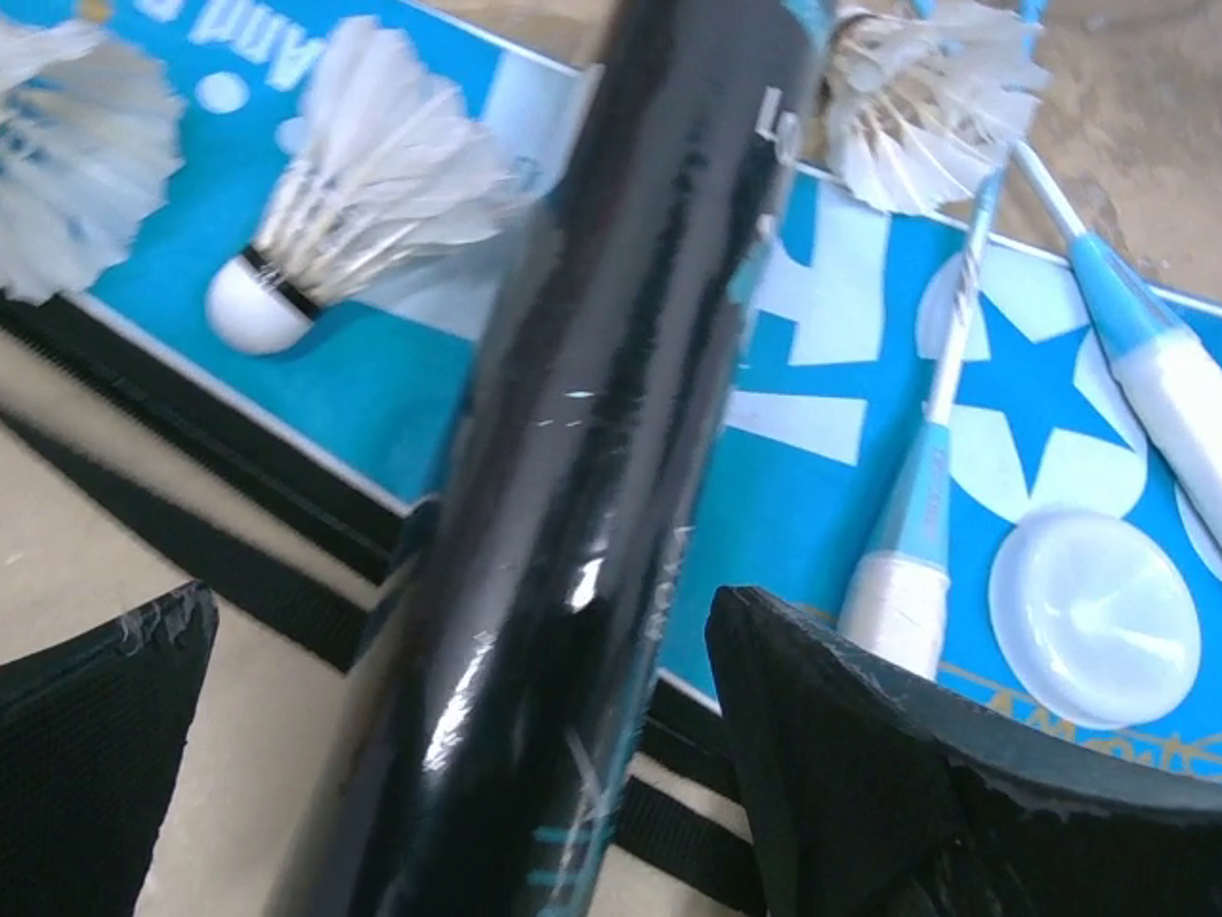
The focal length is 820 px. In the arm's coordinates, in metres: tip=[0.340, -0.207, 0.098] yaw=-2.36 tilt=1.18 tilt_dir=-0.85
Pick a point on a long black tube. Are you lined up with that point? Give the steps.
Long black tube: at (457, 830)
Where the gripper would land if lowered straight down: (471, 619)
Error right in the image ≈ -0.002 m
Error up in the image ≈ -0.039 m
Image right, in the arm's axes = (cos(yaw), sin(yaw)) = (cos(-2.36), sin(-2.36)) = (-0.710, -0.704)
Image up, in the arm's axes = (-sin(yaw), cos(yaw)) = (0.704, -0.710)
Move = error right × image right + error up × image up = -0.002 × (-0.710, -0.704) + (-0.039) × (0.704, -0.710) = (-0.026, 0.029) m
New position = tip + move = (0.340, -0.207) + (-0.026, 0.029) = (0.314, -0.178) m
Distance to move = √((-0.026)² + 0.029²) = 0.039 m
Lined up (within 0.02 m)? 0.039 ≥ 0.02, so no
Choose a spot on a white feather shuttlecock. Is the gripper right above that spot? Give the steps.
White feather shuttlecock: at (934, 81)
Where the gripper would land if lowered straight down: (471, 619)
Error right in the image ≈ 0.161 m
Error up in the image ≈ 0.195 m
Image right, in the arm's axes = (cos(yaw), sin(yaw)) = (cos(-2.36), sin(-2.36)) = (-0.710, -0.704)
Image up, in the arm's axes = (-sin(yaw), cos(yaw)) = (0.704, -0.710)
Move = error right × image right + error up × image up = 0.161 × (-0.710, -0.704) + 0.195 × (0.704, -0.710) = (0.023, -0.252) m
New position = tip + move = (0.340, -0.207) + (0.023, -0.252) = (0.363, -0.459) m
Distance to move = √(0.023² + (-0.252)²) = 0.253 m
Lined up (within 0.02 m)? 0.253 ≥ 0.02, so no
